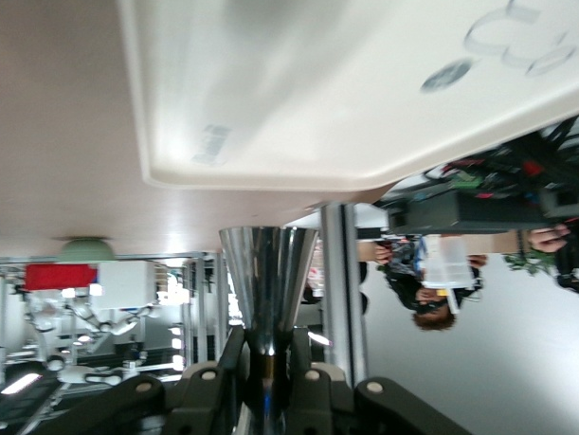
Identify the one closer to the camera: the green bowl at pixel (88, 249) or the small metal cup at pixel (269, 266). Answer: The small metal cup
Give an estimate of the distance between the green bowl at pixel (88, 249) and the tray at pixel (298, 96). Answer in millimeters. Answer: Approximately 848 millimeters
Could you check if the tray at pixel (298, 96) is closer to the camera than 100 millimeters? Answer yes or no. Answer: No
Can you tell how far the spot at pixel (253, 92) is from the camera? Answer in millimeters. Answer: Approximately 183 millimeters
What's the z-distance of the spot at pixel (0, 177) from the camera? Answer in millimeters. Answer: Approximately 320 millimeters
please estimate depth for the spot at pixel (238, 362)
Answer in millimeters. Answer: Approximately 132 millimeters
What is the Euclidean distance between the small metal cup at pixel (269, 266) and the spot at pixel (322, 227)? Answer in millimeters. Answer: Approximately 386 millimeters
